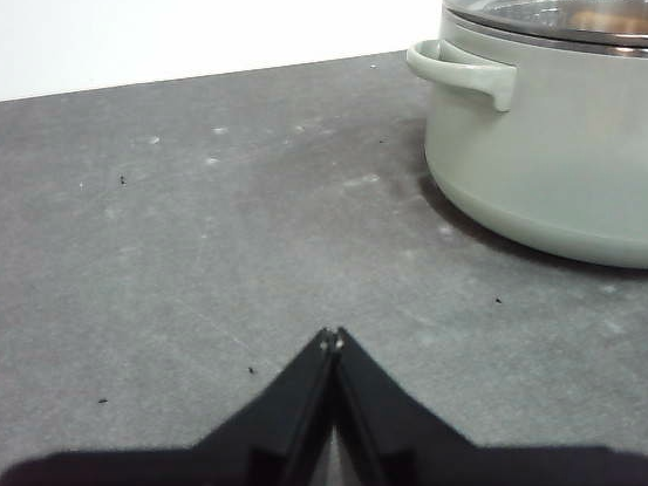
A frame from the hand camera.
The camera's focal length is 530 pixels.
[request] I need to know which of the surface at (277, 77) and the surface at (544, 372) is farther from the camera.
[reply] surface at (277, 77)
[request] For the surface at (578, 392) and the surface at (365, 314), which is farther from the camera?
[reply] surface at (365, 314)
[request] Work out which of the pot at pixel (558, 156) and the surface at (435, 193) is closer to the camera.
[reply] pot at pixel (558, 156)
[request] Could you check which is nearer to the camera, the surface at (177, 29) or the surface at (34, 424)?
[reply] surface at (34, 424)
